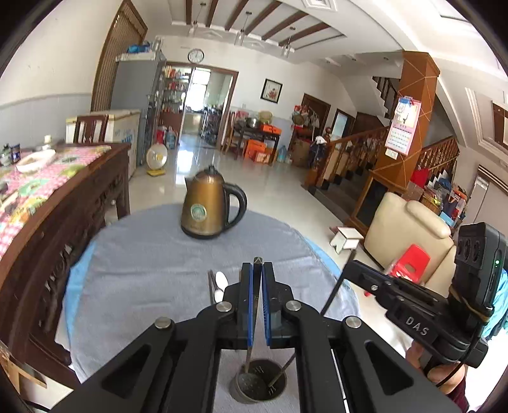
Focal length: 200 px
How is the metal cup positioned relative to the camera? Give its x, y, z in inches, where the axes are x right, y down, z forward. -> (0.3, 11.1, 9.3)
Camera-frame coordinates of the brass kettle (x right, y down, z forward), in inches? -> (-5.8, -1.4, 23.4)
